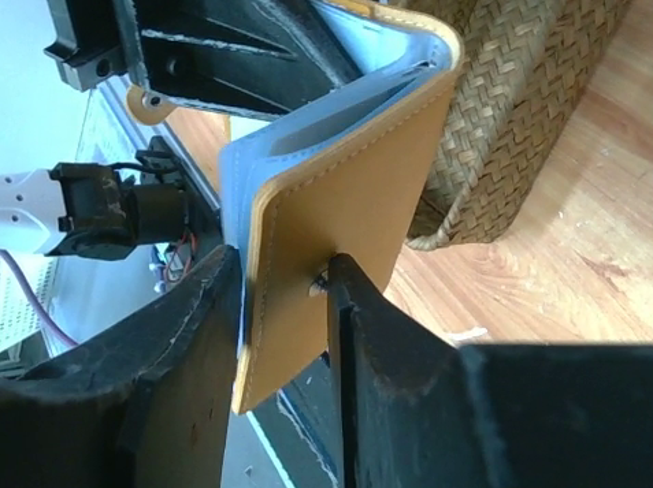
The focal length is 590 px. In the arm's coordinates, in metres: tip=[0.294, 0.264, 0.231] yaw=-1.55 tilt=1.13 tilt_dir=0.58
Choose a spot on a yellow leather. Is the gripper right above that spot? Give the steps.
Yellow leather: pixel (334, 208)
Where the gripper would land: (623, 220)
Offset right in the image: about 0.019 m (measured parallel to the ground, though from here the point appears left of the landing spot)
Offset up in the image: about 0.014 m
Image right, in the arm's axes = (cos(yaw), sin(yaw)) = (cos(-1.55), sin(-1.55)) = (0.021, -1.000)
Image up, in the arm's axes = (-sin(yaw), cos(yaw)) = (1.000, 0.021)
Move = offset right * image right + offset up * image up = 0.019 * (0.021, -1.000) + 0.014 * (1.000, 0.021) = (0.014, -0.019) m
Target = tip + move = (0.294, 0.264) + (0.014, -0.019) = (0.308, 0.245) m
Length of the move = sqrt(0.014^2 + (-0.019)^2) = 0.024 m
Lined up (within 0.02 m)? 0.024 >= 0.02, so no
